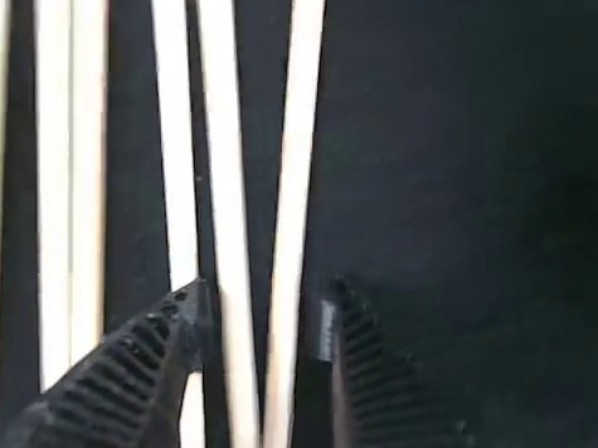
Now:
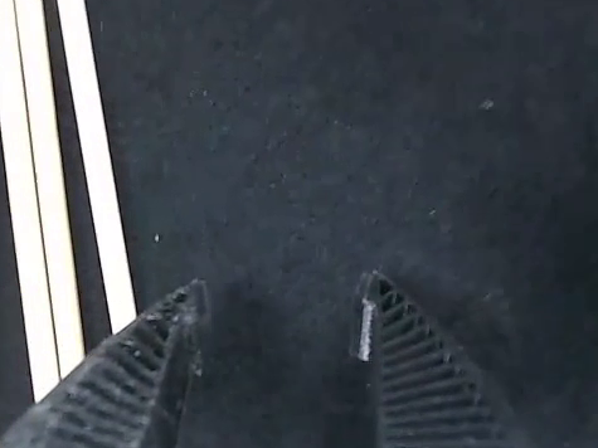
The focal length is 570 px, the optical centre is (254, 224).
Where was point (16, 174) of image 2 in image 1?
[48, 87]
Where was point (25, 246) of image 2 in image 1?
[49, 169]
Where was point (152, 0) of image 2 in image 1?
out of view
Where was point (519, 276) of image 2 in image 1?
[567, 294]
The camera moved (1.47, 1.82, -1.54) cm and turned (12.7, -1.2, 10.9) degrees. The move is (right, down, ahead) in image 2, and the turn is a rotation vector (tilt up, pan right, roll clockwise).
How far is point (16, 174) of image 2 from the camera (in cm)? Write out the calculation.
Same point in image 1: (48, 87)
Lens distortion: small
Corrected for the turn = (48, 87) rotated by (-12.7, 1.2, -10.9) degrees = (56, 254)
Disparity in y = 254 − 174 = 80 px
Pixels from centre = 254 − 224 = 30 px
Depth = (focal length × move down − pixels from centre × move ahead) / disparity = (570 × 1.82 − 30 × (-1.54)) / 80 = (1037.4 − (-46.2)) / 80 = 1083.6 / 80 = 13.5 cm
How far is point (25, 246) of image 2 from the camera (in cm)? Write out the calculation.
Same point in image 1: (49, 169)
Lens distortion: small
Corrected for the turn = (49, 169) rotated by (-12.7, 1.2, -10.9) degrees = (66, 334)
Disparity in y = 334 − 246 = 88 px
Pixels from centre = 334 − 224 = 110 px
Depth = (focal length × move down − pixels from centre × move ahead) / disparity = (570 × 1.82 − 110 × (-1.54)) / 88 = (1037.4 − (-169.4)) / 88 = 1206.8 / 88 = 13.7 cm
